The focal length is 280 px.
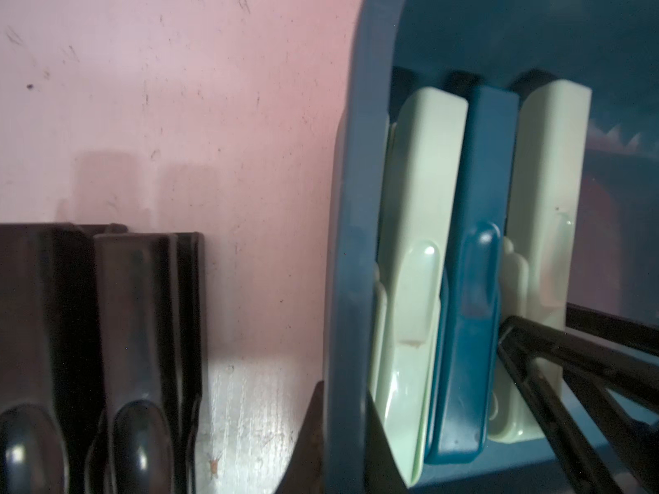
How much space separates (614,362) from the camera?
0.09m

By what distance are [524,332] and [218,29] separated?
17.2 cm

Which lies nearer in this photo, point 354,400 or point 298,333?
point 354,400

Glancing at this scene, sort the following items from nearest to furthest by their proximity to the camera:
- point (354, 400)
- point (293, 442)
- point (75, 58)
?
point (354, 400) → point (75, 58) → point (293, 442)

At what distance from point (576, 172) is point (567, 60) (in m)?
0.04

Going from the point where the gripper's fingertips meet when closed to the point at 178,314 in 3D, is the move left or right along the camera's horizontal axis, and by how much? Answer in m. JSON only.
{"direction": "left", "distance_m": 0.050}

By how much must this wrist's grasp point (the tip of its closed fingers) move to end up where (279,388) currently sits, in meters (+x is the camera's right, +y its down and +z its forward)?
(-0.024, 0.011, 0.031)

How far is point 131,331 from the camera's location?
0.08 meters

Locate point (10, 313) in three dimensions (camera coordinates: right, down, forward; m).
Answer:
(-0.083, 0.016, 0.073)

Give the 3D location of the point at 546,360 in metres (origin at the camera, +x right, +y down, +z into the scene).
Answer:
(0.086, 0.042, 0.109)

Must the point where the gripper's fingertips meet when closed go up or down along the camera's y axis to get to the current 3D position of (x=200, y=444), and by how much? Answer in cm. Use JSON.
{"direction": "down", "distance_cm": 3.0}

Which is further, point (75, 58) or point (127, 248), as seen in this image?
point (75, 58)

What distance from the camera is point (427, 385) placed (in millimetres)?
107

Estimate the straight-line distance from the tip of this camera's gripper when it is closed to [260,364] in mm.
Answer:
43

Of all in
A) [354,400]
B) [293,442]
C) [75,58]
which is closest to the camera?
[354,400]

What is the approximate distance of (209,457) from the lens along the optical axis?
0.12m

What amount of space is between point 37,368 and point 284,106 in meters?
0.12

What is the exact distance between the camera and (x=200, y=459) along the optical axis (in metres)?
0.12

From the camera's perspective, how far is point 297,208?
0.12 meters

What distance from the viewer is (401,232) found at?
0.10 m

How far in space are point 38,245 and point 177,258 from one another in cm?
3.2

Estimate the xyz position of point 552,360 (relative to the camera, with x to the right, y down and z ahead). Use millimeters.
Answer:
(85, 41, 105)

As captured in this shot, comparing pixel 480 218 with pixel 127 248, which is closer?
pixel 127 248

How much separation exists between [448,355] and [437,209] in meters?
0.06

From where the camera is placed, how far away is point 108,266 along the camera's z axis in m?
0.08

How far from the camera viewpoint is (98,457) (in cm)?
8.5

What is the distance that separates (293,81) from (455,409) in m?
0.15
